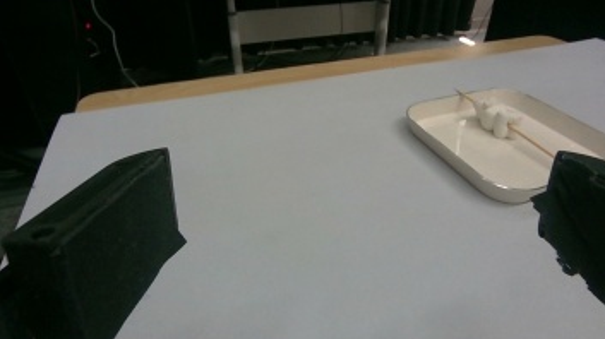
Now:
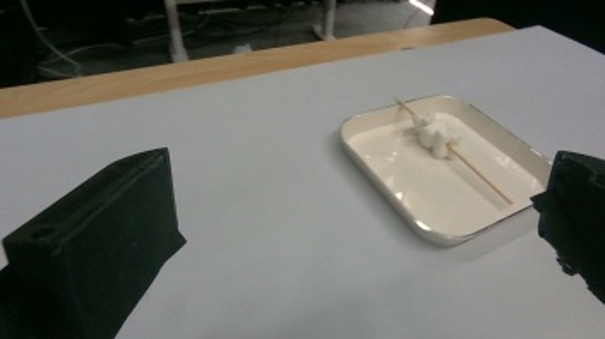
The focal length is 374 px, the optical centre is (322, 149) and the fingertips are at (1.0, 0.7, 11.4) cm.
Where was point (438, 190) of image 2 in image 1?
[502, 161]
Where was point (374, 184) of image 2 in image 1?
[441, 154]
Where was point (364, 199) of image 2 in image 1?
[432, 167]
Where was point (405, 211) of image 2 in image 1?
[473, 170]
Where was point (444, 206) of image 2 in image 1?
[509, 173]
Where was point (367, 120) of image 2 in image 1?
[431, 107]
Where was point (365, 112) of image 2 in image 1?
[429, 100]
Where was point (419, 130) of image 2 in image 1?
[480, 116]
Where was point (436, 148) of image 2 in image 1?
[497, 128]
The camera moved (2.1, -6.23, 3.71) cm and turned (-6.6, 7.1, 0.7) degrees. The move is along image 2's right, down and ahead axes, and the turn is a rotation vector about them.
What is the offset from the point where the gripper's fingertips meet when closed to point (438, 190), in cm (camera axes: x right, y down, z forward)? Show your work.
Same point in image 1: (502, 161)
Lens distortion: small
Without the rotation = (502, 161) rotated by (6.6, -7.1, -0.7) degrees = (448, 116)
Parallax in y = 116 - 190 = -74 px
Pixels from centre = 116 - 149 = -33 px
Depth = (focal length × move down - pixels from centre × move ahead) / parallax = (374 × (-6.23) - (-33) × 3.71) / (-74) = (-2330.02 - (-122.43)) / (-74) = -2207.59 / (-74) = 29.8 cm
Right of the camera = (x - centre x) × depth / focal length = (438 - 322) × 29.8 / 374 = 9.2 cm
Down from the camera = (y - centre y) × depth / focal length = (190 - 149) × 29.8 / 374 = 3.3 cm
Offset = (right, down, depth) - fingertips = (9.2, 3.3, 29.8) - (1.0, 0.7, 11.4) = (8.2, 2.6, 18.4) cm
Would the fingertips close on that exact spot? no
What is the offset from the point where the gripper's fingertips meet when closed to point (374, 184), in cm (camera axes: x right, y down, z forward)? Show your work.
Same point in image 1: (441, 154)
Lens distortion: small
Without the rotation = (441, 154) rotated by (6.6, -7.1, -0.7) degrees = (392, 110)
Parallax in y = 110 - 184 = -74 px
Pixels from centre = 110 - 149 = -39 px
Depth = (focal length × move down - pixels from centre × move ahead) / parallax = (374 × (-6.23) - (-39) × 3.71) / (-74) = (-2330.02 - (-144.69)) / (-74) = -2185.33 / (-74) = 29.5 cm
Right of the camera = (x - centre x) × depth / focal length = (374 - 322) × 29.5 / 374 = 4.1 cm
Down from the camera = (y - centre y) × depth / focal length = (184 - 149) × 29.5 / 374 = 2.8 cm
Offset = (right, down, depth) - fingertips = (4.1, 2.8, 29.5) - (1.0, 0.7, 11.4) = (3.1, 2.1, 18.1) cm
Would the fingertips close on that exact spot? no
